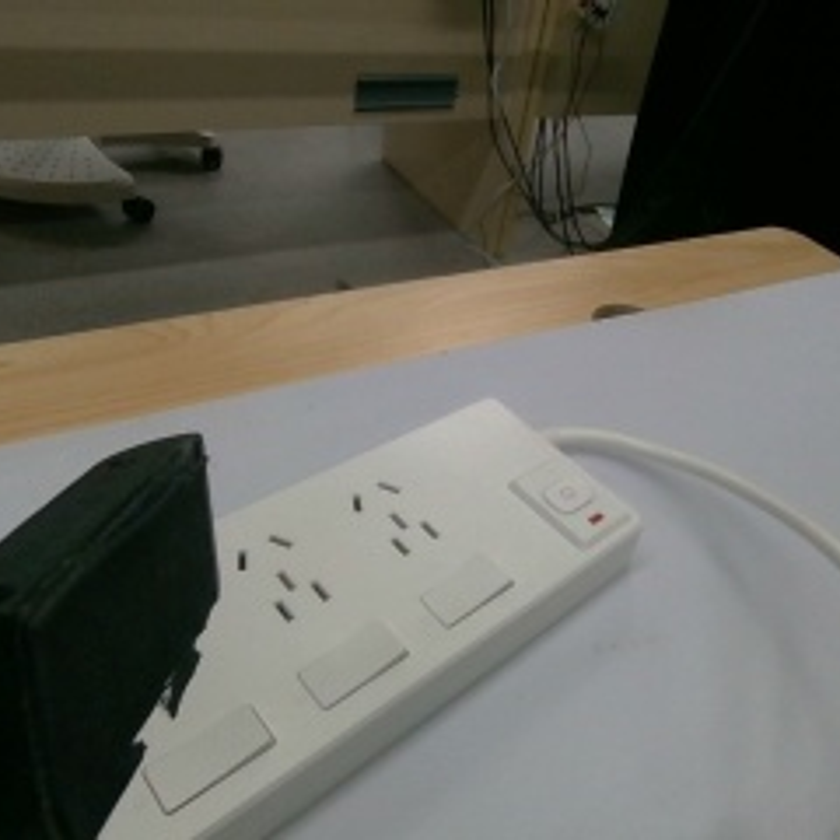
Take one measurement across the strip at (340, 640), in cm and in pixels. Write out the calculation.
Physical size: about 8.7 cm
Edges: (242, 510), (406, 729)
Size in the image = sqrt((406 - 242)^2 + (729 - 510)^2) = 274 px
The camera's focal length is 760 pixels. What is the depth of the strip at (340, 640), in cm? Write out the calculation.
Depth = focal length * physical size / size in the image = 760 * 8.7 / 274 = 24.1 cm
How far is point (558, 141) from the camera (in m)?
1.653
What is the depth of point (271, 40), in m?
1.250
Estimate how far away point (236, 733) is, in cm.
19.4
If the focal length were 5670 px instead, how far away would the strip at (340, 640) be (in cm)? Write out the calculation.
Depth = focal length * physical size / size in the image = 5670 * 8.7 / 274 = 180.0 cm
